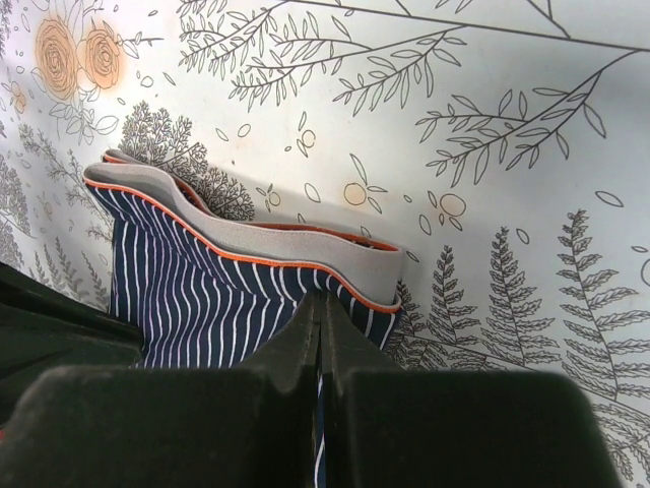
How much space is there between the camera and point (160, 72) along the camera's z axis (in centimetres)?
17.3

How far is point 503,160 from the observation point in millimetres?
113

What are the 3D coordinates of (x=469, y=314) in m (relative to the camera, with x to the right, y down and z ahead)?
(0.047, 0.022, 0.130)

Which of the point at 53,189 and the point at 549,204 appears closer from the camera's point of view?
the point at 549,204

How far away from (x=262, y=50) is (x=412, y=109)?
61 mm

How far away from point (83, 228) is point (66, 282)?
0.054 m

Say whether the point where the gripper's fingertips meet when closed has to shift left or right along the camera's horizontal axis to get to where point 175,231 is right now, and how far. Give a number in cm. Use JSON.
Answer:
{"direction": "left", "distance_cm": 6.4}

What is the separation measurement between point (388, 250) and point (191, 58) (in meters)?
0.112

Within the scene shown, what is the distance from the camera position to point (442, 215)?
0.414 ft

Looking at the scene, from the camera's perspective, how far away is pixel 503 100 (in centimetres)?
10.9

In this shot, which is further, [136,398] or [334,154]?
[334,154]

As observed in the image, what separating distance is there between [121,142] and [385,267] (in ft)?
0.495

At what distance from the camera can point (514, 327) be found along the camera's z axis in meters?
0.124

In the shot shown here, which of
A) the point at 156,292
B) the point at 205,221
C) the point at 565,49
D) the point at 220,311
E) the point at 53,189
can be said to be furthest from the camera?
the point at 53,189

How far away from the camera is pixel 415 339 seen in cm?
14.2

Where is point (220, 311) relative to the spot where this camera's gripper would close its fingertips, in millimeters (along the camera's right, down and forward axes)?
(-47, 10, 37)

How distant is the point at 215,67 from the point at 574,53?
0.123m

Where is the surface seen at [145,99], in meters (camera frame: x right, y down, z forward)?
(-0.082, -0.069, 0.182)

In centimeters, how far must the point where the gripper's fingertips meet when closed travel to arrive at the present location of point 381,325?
2.5

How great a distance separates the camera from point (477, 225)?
0.398 ft

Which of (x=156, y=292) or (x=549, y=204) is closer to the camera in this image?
(x=549, y=204)

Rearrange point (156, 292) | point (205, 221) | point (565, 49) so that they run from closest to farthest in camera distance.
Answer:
point (565, 49), point (205, 221), point (156, 292)

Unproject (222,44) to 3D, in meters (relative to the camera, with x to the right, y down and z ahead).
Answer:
(-0.039, -0.078, 0.152)

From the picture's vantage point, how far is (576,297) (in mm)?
113

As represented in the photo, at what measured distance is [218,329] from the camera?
18.9 cm

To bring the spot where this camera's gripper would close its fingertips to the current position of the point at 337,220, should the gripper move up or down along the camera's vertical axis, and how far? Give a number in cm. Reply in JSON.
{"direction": "up", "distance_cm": 2.9}

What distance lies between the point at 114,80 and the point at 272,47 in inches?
3.77
